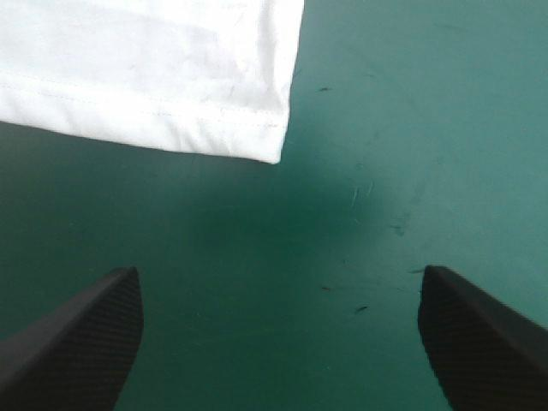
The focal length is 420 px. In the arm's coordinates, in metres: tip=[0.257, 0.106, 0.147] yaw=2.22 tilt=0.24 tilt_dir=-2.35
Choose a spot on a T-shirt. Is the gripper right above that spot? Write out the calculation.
T-shirt: at (145, 77)
Going straight down, the gripper lands at: (281, 238)
Offset right in the image ≈ -0.059 m
Offset up in the image ≈ 0.068 m
Image right, in the arm's axes = (cos(yaw), sin(yaw)) = (cos(2.22), sin(2.22)) = (-0.605, 0.797)
Image up, in the arm's axes = (-sin(yaw), cos(yaw)) = (-0.797, -0.605)
Move = offset right · image right + offset up · image up = -0.059 · (-0.605, 0.797) + 0.068 · (-0.797, -0.605) = (-0.019, -0.088) m
Goal = tip + move = (0.257, 0.106) + (-0.019, -0.088) = (0.238, 0.018) m
Distance to move = √((-0.019)² + (-0.088)²) = 0.090 m
Lined up (within 0.02 m)? 0.090 ≥ 0.02, so no
